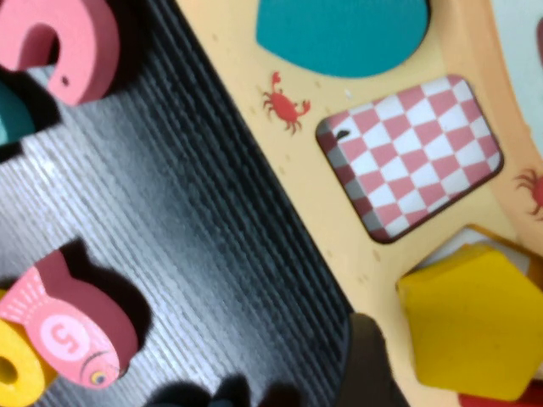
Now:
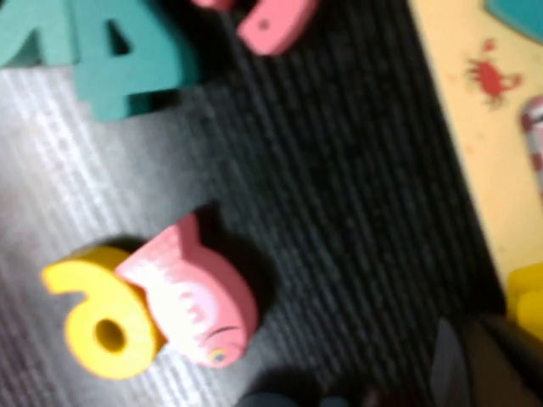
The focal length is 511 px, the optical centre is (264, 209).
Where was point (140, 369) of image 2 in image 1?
[37, 396]
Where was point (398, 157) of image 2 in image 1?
[225, 180]
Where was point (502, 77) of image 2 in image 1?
[294, 104]
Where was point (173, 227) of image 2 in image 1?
[33, 267]
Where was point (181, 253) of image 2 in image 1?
[44, 290]
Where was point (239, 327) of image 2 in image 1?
[111, 351]
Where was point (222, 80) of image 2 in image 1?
[55, 127]
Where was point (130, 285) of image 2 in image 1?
[9, 322]
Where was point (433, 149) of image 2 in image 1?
[252, 170]
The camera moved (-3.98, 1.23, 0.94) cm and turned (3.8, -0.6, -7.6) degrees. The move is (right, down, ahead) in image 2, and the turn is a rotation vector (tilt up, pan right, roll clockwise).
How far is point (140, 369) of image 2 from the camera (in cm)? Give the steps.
In image 1: (37, 396)
Lens distortion: small
Without the rotation = (37, 396) rotated by (-3.8, 0.6, 7.6) degrees = (12, 402)
Disparity in x = 12 − 140 = -128 px
Pixels from centre = 12 − 264 = -252 px
Depth = (focal length × move right − pixels from centre × move ahead) / disparity = (511 × (-3.98) − (-252) × 0.94) / (-128) = (-2033.78 − (-236.88)) / (-128) = -1796.9 / (-128) = 14.0 cm
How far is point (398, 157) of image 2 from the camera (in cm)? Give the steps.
In image 1: (225, 180)
Lens distortion: small
Without the rotation = (225, 180) rotated by (-3.8, 0.6, 7.6) degrees = (232, 209)
Disparity in x = 232 − 398 = -166 px
Pixels from centre = 232 − 264 = -32 px
Depth = (focal length × move right − pixels from centre × move ahead) / disparity = (511 × (-3.98) − (-32) × 0.94) / (-166) = (-2033.78 − (-30.08)) / (-166) = -2003.7 / (-166) = 12.1 cm
